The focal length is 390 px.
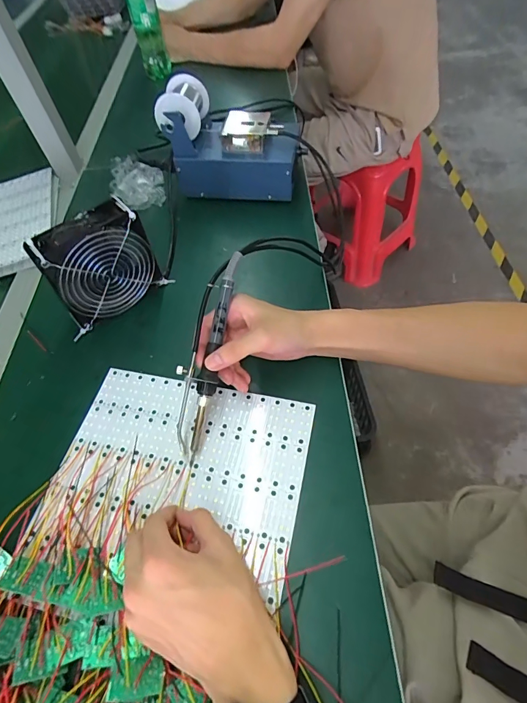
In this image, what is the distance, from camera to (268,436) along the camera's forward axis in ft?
1.29

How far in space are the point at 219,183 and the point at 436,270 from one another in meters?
1.17

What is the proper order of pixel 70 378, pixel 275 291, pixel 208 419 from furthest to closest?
pixel 275 291 → pixel 70 378 → pixel 208 419

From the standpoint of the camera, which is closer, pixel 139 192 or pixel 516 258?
pixel 139 192

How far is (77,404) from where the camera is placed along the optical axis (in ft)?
1.41

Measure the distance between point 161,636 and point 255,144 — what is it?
59.5 centimetres

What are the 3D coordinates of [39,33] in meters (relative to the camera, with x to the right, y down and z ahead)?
(-0.700, -0.994, 1.219)

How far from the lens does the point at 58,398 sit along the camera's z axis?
43.7 centimetres

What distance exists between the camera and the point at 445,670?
359mm

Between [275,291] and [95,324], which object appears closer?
[95,324]

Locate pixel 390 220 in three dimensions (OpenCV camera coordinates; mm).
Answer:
(514, -526, 1573)

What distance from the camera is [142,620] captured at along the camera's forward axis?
0.850ft

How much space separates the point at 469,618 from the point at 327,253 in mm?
1206

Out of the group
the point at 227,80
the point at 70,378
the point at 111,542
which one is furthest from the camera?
the point at 227,80

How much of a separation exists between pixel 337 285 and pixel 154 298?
105.7 cm

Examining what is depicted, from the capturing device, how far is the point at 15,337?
1.620 feet

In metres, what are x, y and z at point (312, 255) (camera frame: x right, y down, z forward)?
(0.061, -0.120, 0.488)

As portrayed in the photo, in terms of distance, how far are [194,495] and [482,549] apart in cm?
32.0

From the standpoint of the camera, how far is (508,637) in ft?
1.20

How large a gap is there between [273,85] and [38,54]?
0.85m

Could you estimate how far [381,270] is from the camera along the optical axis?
148.5cm

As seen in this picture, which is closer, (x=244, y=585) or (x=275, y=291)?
(x=244, y=585)

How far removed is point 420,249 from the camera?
1.50 metres
